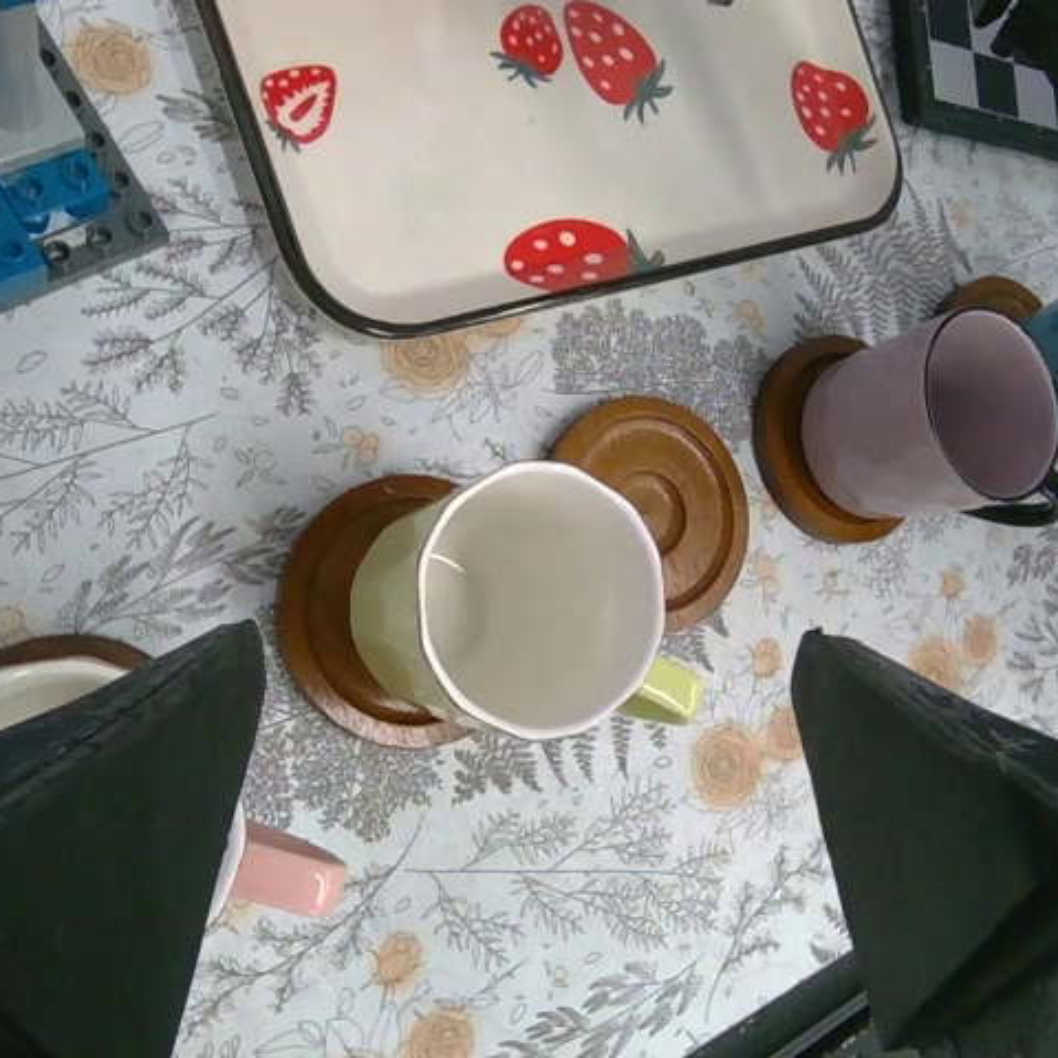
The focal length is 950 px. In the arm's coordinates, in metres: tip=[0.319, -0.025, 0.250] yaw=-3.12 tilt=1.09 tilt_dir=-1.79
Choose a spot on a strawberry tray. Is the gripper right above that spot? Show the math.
Strawberry tray: pixel (514, 155)
Spot straight below the gripper: (267, 679)
Error right in the picture ≈ 0.094 m
Error up in the picture ≈ 0.237 m
Picture right, in the arm's axes = (cos(yaw), sin(yaw)) = (cos(-3.12), sin(-3.12)) = (-1.000, -0.022)
Picture up, in the arm's axes = (-sin(yaw), cos(yaw)) = (0.022, -1.000)
Move = error right × picture right + error up × picture up = 0.094 × (-1.000, -0.022) + 0.237 × (0.022, -1.000) = (-0.089, -0.239) m
Target = tip + move = (0.319, -0.025) + (-0.089, -0.239) = (0.230, -0.264) m
Distance to move = √((-0.089)² + (-0.239)²) = 0.255 m
Lined up (within 0.02 m)? 0.255 ≥ 0.02, so no
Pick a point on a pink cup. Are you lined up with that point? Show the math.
Pink cup: pixel (962, 406)
Spot straight below the gripper: (267, 679)
Error right in the picture ≈ 0.315 m
Error up in the picture ≈ 0.136 m
Picture right, in the arm's axes = (cos(yaw), sin(yaw)) = (cos(-3.12), sin(-3.12)) = (-1.000, -0.022)
Picture up, in the arm's axes = (-sin(yaw), cos(yaw)) = (0.022, -1.000)
Move = error right × picture right + error up × picture up = 0.315 × (-1.000, -0.022) + 0.136 × (0.022, -1.000) = (-0.312, -0.143) m
Target = tip + move = (0.319, -0.025) + (-0.312, -0.143) = (0.007, -0.168) m
Distance to move = √((-0.312)² + (-0.143)²) = 0.343 m
Lined up (within 0.02 m)? 0.343 ≥ 0.02, so no
